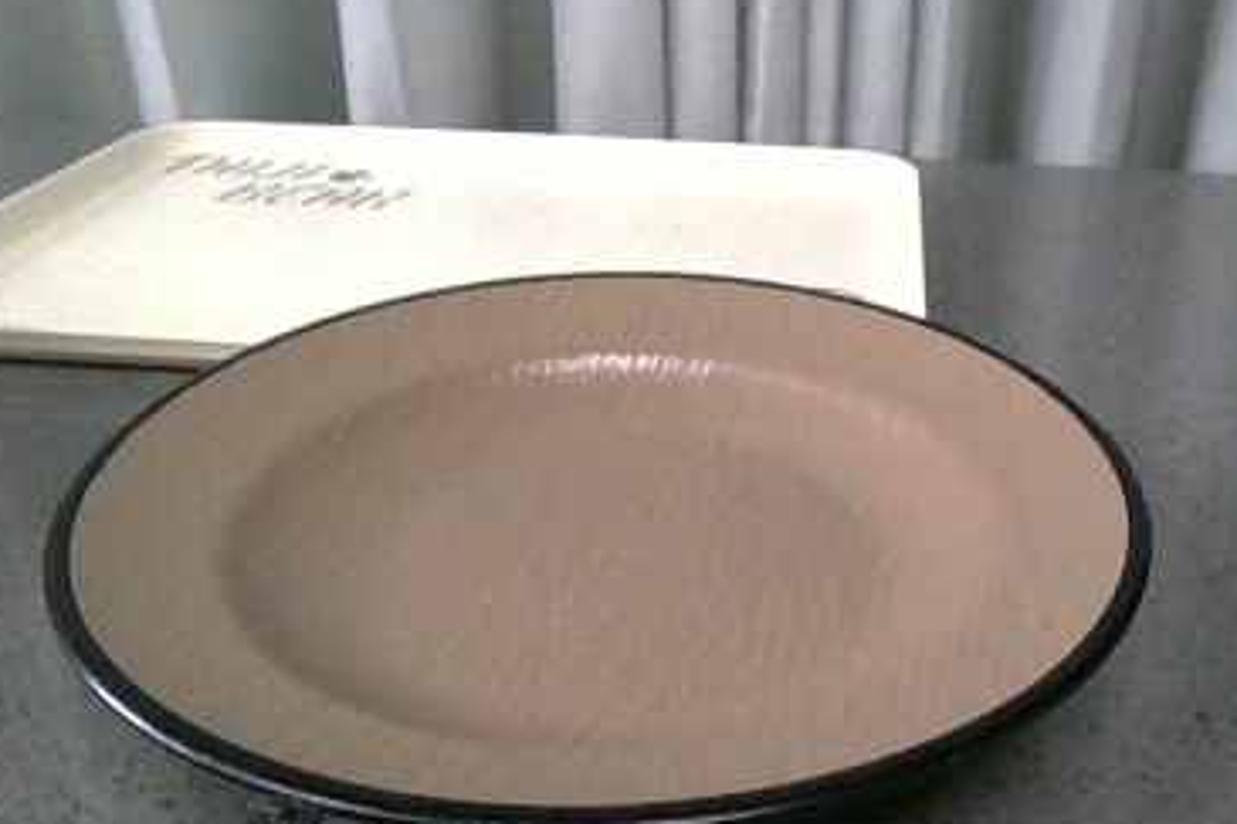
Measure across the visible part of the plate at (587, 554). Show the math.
Physical size: about 21.2 cm
Opposite edges: (49, 554), (1147, 554)
Size in pixels = 1147 - 49 = 1098 px
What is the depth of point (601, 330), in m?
0.371
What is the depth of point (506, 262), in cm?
54.7
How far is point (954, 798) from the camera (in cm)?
27.2
